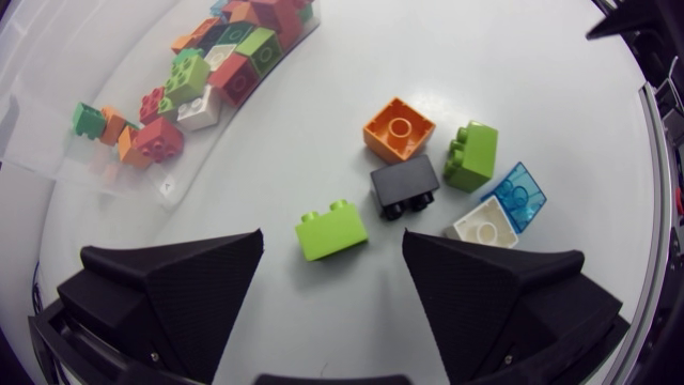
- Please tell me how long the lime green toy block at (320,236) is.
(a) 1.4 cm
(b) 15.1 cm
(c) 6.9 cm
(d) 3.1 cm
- (d)
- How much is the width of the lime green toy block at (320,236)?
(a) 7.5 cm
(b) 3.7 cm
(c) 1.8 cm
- (c)
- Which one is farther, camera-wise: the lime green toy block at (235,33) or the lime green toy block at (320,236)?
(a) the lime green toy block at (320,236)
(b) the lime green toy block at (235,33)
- (b)
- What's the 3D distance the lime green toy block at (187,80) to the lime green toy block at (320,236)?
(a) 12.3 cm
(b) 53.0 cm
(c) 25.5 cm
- (a)
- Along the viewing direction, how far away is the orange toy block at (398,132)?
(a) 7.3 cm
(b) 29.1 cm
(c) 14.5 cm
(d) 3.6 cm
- (c)
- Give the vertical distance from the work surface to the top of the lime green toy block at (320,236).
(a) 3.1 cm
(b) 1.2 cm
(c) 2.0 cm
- (a)
